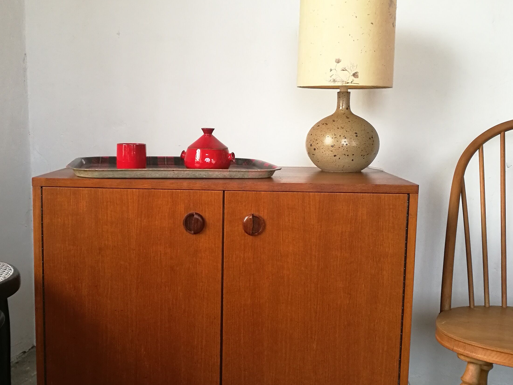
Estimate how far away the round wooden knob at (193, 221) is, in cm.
135.6
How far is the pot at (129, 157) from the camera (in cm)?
151.2
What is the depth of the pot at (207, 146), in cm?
155.7
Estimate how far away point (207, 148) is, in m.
1.502
